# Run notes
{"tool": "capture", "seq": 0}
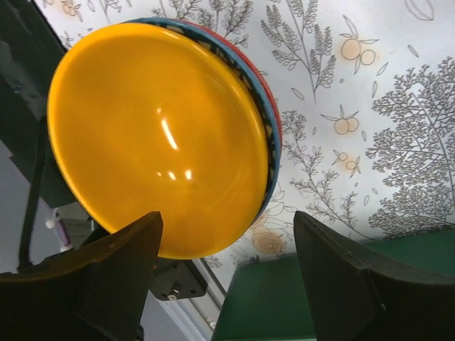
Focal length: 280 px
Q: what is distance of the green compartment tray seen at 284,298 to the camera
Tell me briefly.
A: Roughly 20.9 centimeters.
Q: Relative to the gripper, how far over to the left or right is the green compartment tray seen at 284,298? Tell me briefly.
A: Just about 4.4 centimeters to the right.
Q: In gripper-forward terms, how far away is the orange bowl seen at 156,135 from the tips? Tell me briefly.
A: 4.1 centimeters more.
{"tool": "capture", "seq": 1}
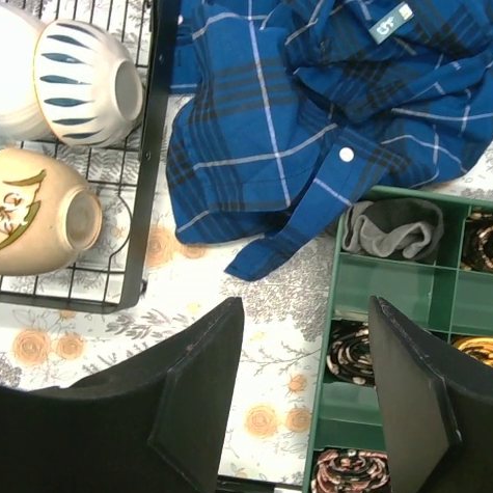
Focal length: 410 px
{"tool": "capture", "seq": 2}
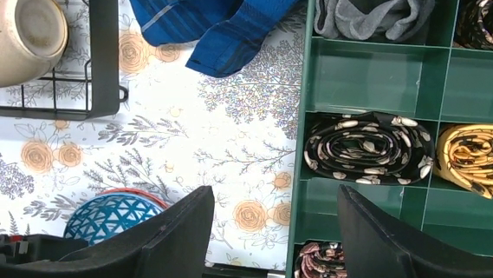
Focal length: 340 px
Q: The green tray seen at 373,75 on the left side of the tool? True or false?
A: false
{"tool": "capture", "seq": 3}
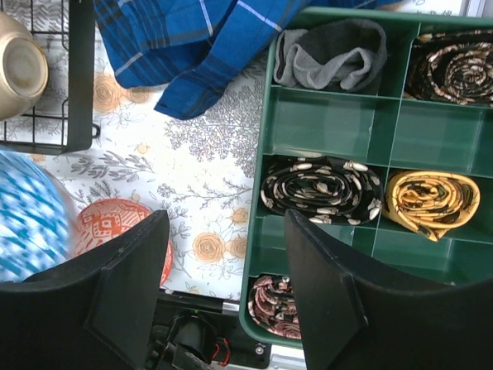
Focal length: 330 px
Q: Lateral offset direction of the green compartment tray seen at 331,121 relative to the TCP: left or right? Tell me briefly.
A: It's right for the green compartment tray seen at 331,121.
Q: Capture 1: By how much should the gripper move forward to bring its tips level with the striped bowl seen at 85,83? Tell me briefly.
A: 24.1 centimeters.
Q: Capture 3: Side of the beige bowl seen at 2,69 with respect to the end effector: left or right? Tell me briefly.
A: From what I can see, left.
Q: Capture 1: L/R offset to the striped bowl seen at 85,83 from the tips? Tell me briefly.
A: Roughly 18.5 centimeters to the left.
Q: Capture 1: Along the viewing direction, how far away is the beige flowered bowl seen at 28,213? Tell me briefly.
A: Estimated at 32.4 centimeters.
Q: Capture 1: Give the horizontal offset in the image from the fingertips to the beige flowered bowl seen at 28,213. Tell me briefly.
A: Around 22.4 centimeters to the left.
